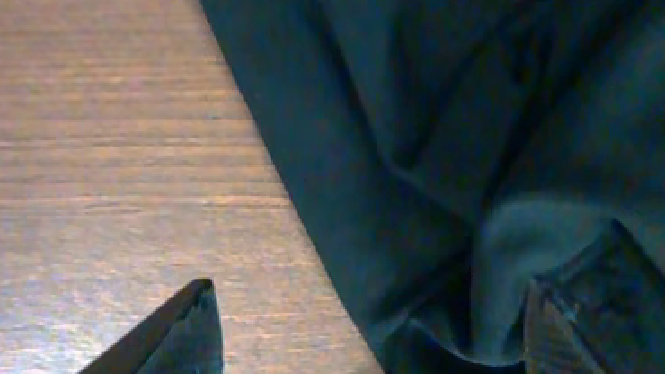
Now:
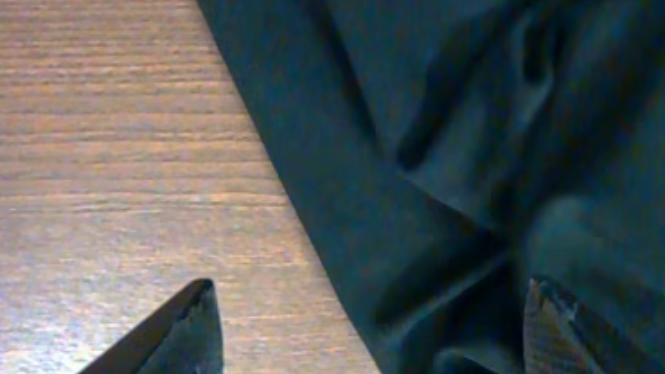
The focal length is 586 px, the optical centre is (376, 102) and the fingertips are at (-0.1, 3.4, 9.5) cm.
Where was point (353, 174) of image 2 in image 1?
[351, 177]
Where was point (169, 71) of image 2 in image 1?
[179, 80]
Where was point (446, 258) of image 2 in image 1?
[437, 255]
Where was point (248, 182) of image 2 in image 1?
[253, 185]
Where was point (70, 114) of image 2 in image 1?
[86, 121]
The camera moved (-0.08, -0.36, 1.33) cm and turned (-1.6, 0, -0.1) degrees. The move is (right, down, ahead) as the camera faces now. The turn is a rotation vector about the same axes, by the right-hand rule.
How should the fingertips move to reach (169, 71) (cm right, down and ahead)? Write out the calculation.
Same point in image 1: (179, 80)
Lens distortion: small
Corrected for the turn = (179, 80) rotated by (1.6, 0, 0.1) degrees = (179, 63)
Parallax in x = 179 − 169 = 10 px
Pixels from centre = 179 − 376 = -197 px
Depth = (focal length × move right − pixels from centre × move ahead) / parallax = (586 × (-0.08) − (-197) × 1.33) / 10 = (-46.88 − (-262.01)) / 10 = 215.13 / 10 = 21.5 cm
Right of the camera = (x − centre x) × depth / focal length = (169 − 376) × 21.5 / 586 = -7.6 cm
Down from the camera = (y − centre y) × depth / focal length = (71 − 102) × 21.5 / 586 = -1.1 cm
From the fingertips = (right, down, depth) − fingertips = (-7.6, -1.1, 21.5) − (-0.1, 3.4, 9.5) = (-7.5, -4.5, 12.0) cm
Is that point where the fingertips would close? no
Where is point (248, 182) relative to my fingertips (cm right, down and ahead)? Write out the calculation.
Same point in image 1: (253, 185)
Lens distortion: small
Corrected for the turn = (253, 185) rotated by (1.6, 0, 0.1) degrees = (253, 168)
Parallax in y = 168 − 182 = -14 px
Pixels from centre = 168 − 102 = 66 px
Depth = (focal length × move down − pixels from centre × move ahead) / parallax = (586 × (-0.36) − 66 × 1.33) / (-14) = (-210.96 − 87.78) / (-14) = -298.74 / (-14) = 21.3 cm
Right of the camera = (x − centre x) × depth / focal length = (248 − 376) × 21.3 / 586 = -4.7 cm
Down from the camera = (y − centre y) × depth / focal length = (182 − 102) × 21.3 / 586 = 2.9 cm
From the fingertips = (right, down, depth) − fingertips = (-4.7, 2.9, 21.3) − (-0.1, 3.4, 9.5) = (-4.6, -0.5, 11.8) cm
Is that point where the fingertips would close? no
